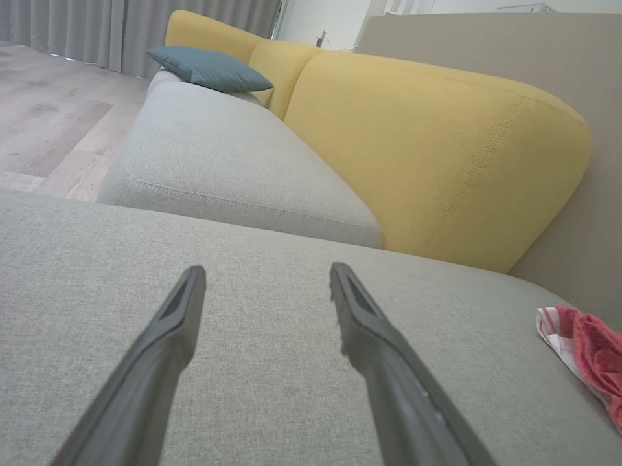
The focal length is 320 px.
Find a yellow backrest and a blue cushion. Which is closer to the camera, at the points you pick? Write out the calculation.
Yellow backrest: at (457, 146), depth ≈ 59.0 cm
Blue cushion: at (206, 68), depth ≈ 142.2 cm
Compare the depths: 59.0 < 142.2
Closer: yellow backrest
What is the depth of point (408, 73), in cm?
79.0
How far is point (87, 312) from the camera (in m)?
0.209
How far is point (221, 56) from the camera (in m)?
1.616
